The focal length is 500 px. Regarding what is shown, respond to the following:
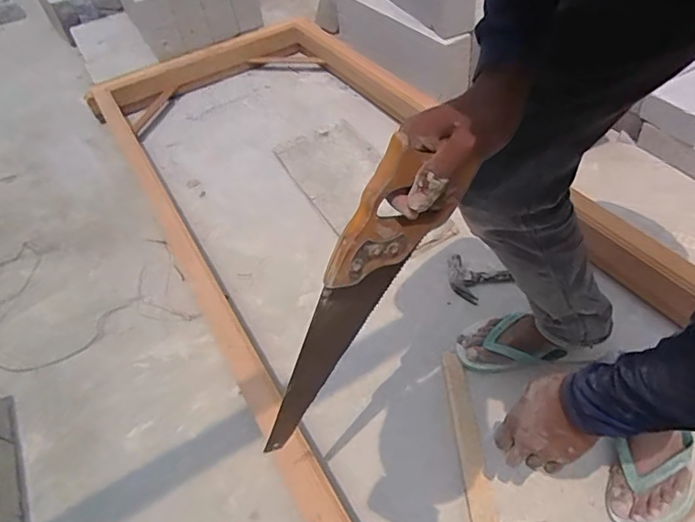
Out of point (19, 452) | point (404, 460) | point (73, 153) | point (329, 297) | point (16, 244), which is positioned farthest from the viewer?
point (73, 153)

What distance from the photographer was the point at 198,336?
1049mm

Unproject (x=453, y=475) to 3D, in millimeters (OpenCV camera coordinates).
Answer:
(172, 347, 805)

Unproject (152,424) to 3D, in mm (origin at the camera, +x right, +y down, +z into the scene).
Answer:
(-358, 301, 944)

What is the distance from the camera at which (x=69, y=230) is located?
4.320ft

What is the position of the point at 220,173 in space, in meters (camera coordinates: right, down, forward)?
(-0.353, -0.246, 1.425)

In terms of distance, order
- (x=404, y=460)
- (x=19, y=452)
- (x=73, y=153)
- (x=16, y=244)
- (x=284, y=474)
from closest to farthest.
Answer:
(x=284, y=474), (x=404, y=460), (x=19, y=452), (x=16, y=244), (x=73, y=153)

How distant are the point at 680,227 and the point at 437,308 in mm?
588

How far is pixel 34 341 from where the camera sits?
1.096m

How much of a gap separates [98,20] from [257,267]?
1.381m

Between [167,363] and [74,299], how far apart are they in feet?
1.041

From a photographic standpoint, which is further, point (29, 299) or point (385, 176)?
point (29, 299)

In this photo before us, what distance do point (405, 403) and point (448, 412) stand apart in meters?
0.076

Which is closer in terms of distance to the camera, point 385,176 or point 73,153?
point 385,176

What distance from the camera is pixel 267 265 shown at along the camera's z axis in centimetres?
115.5

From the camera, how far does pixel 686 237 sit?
107.1 centimetres

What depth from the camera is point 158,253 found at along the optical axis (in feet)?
4.058

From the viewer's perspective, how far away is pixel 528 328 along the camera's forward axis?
883 millimetres

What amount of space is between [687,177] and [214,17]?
4.873 ft

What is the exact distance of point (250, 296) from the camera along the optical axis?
107.8 cm

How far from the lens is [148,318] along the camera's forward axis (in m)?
1.103

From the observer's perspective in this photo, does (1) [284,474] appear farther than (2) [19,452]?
No

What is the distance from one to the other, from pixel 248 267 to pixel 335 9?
1190mm
